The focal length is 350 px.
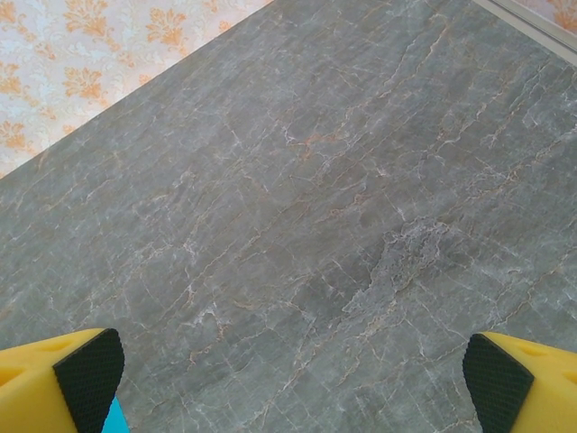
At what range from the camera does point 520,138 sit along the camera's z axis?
0.26 meters

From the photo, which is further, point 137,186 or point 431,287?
point 137,186

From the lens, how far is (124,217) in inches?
15.22

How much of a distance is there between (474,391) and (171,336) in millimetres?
262

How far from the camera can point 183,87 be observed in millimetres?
461

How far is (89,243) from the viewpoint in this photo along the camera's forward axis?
15.33 inches

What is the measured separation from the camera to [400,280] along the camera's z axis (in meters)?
0.25

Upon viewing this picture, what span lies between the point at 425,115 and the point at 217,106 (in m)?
0.23

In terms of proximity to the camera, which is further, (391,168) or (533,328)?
(391,168)

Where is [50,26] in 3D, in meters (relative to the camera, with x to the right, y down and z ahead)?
(-0.299, -0.231, 0.432)

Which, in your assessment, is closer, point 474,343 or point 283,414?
point 474,343

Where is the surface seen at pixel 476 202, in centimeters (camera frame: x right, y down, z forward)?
(13.3, -0.8, 25.3)

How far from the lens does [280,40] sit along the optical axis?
0.43 metres

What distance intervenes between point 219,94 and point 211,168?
0.11 m

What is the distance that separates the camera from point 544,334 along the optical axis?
204 mm

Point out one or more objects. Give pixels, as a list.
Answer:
- sheet (111, 420)

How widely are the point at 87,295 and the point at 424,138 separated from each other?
0.35 metres

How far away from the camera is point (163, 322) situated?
306 millimetres
